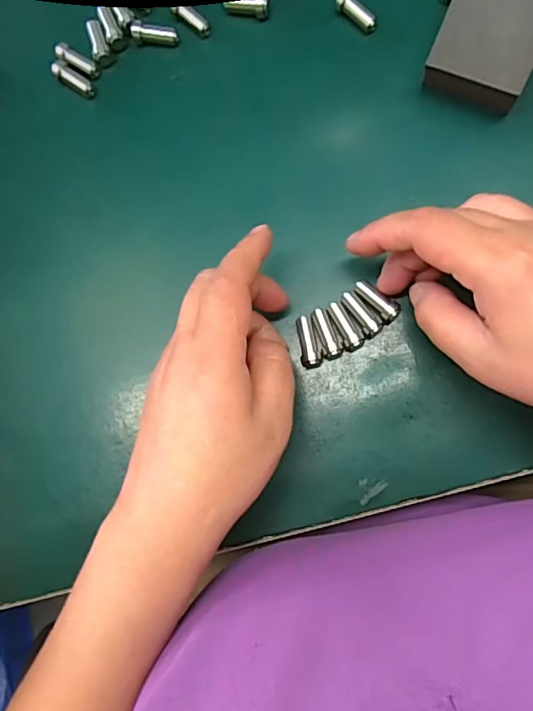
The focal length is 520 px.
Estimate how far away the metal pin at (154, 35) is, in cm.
31.0
